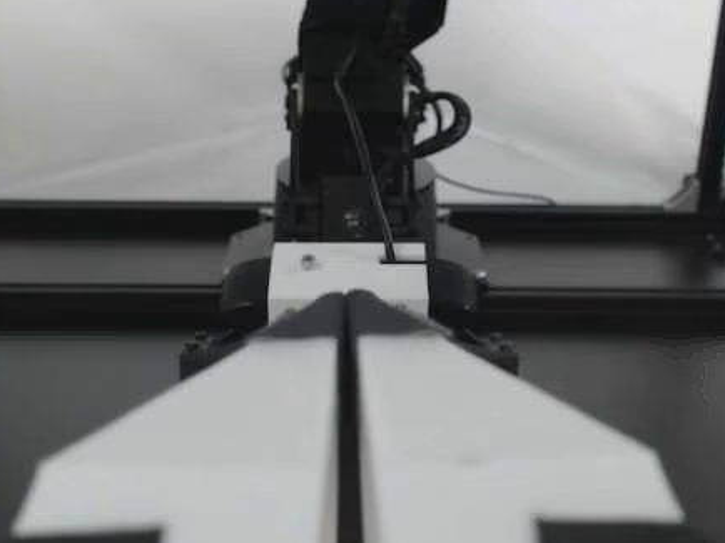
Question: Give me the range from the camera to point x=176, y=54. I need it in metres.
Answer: 0.951

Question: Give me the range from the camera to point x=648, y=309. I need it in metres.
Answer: 0.792

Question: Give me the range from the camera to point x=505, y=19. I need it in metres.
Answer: 0.936

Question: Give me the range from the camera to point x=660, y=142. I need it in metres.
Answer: 0.987

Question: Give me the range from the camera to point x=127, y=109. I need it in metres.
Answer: 0.973

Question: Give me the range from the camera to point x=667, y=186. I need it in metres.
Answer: 1.004

